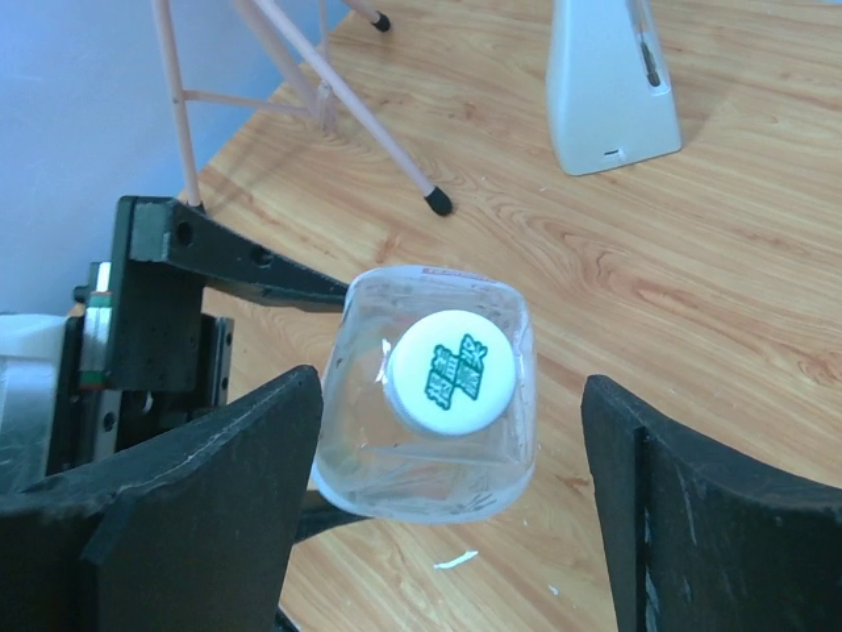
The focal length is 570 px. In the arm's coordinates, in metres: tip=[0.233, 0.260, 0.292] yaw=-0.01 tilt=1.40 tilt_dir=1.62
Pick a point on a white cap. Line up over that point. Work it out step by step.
White cap: at (451, 362)
Where the gripper would land: (449, 381)
Gap right in the picture ≈ 0.006 m
Gap up in the picture ≈ -0.001 m
Picture right, in the arm's axes = (cos(yaw), sin(yaw)) = (cos(-0.01), sin(-0.01)) = (1.000, -0.010)
Picture up, in the arm's axes = (-sin(yaw), cos(yaw)) = (0.010, 1.000)
Move = gap right · picture right + gap up · picture up = 0.006 · (1.000, -0.010) + (-0.001) · (0.010, 1.000) = (0.006, -0.001) m
New position = tip + move = (0.233, 0.260) + (0.006, -0.001) = (0.239, 0.259) m
Distance to move = √(0.006² + (-0.001)²) = 0.006 m
Lined up to begin with (within 0.02 m)? 0.006 < 0.02, so yes
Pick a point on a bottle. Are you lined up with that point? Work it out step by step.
Bottle: at (425, 454)
Where the gripper would land: (449, 381)
Gap right in the picture ≈ -0.012 m
Gap up in the picture ≈ -0.015 m
Picture right, in the arm's axes = (cos(yaw), sin(yaw)) = (cos(-0.01), sin(-0.01)) = (1.000, -0.010)
Picture up, in the arm's axes = (-sin(yaw), cos(yaw)) = (0.010, 1.000)
Move = gap right · picture right + gap up · picture up = -0.012 · (1.000, -0.010) + (-0.015) · (0.010, 1.000) = (-0.012, -0.015) m
New position = tip + move = (0.233, 0.260) + (-0.012, -0.015) = (0.221, 0.245) m
Distance to move = √((-0.012)² + (-0.015)²) = 0.019 m
Lined up (within 0.02 m)? 0.019 < 0.02, so yes
